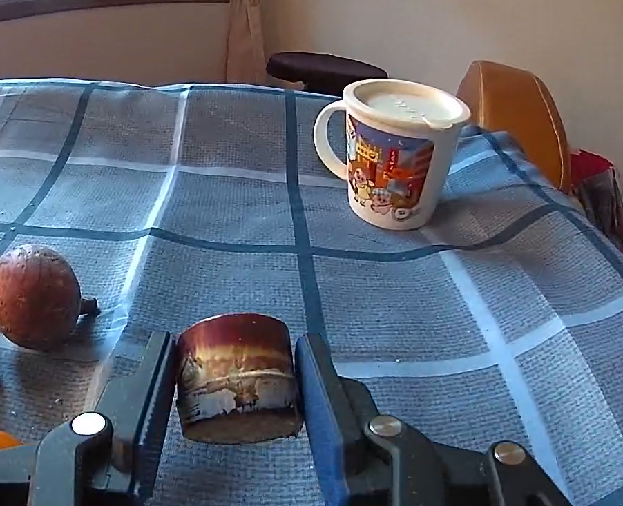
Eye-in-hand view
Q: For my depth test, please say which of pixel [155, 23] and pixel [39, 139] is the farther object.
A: pixel [155, 23]
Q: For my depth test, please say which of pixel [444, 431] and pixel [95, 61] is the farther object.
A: pixel [95, 61]
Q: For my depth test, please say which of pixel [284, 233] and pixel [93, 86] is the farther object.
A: pixel [93, 86]
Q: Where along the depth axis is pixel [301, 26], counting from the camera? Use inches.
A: 88.8
